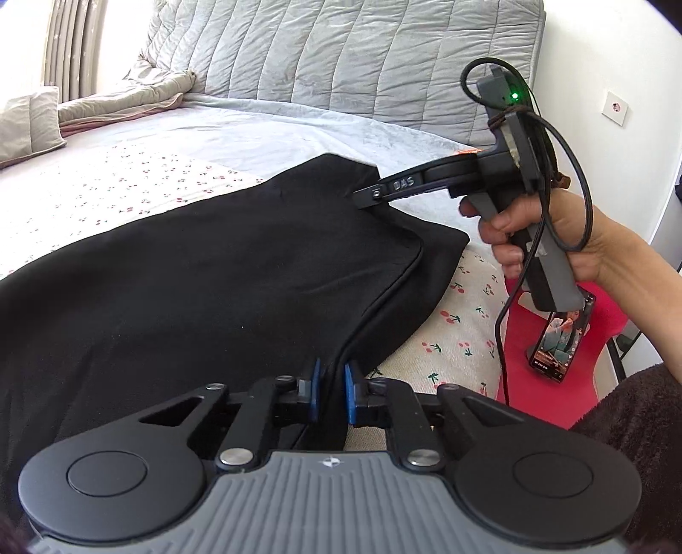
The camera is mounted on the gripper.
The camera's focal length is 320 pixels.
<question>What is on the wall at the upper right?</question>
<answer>It is a white electrical outlet.</answer>
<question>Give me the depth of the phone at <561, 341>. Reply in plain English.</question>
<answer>The depth of the phone at <561, 341> is 41.1 cm.</answer>
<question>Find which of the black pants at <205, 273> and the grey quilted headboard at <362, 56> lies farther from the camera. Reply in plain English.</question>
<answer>Ranking the black pants at <205, 273> and the grey quilted headboard at <362, 56> by depth, the farther comes out as the grey quilted headboard.</answer>
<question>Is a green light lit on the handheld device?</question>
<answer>Yes, a small green light is glowing near its top.</answer>
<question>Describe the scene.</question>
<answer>A black garment or cloth is spread on a bed with a cherry-print sheet, and a grey quilted panel stands behind it. A gripper with blue-tipped jaws is at the front, close to the edge of the cloth. On the right, a hand holds another gripper device with a cable, above a red surface.</answer>
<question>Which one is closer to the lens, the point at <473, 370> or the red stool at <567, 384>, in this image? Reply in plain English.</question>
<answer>Weighing the point at <473, 370> against the red stool at <567, 384> for camera distance, the nearer is the point at <473, 370>.</answer>
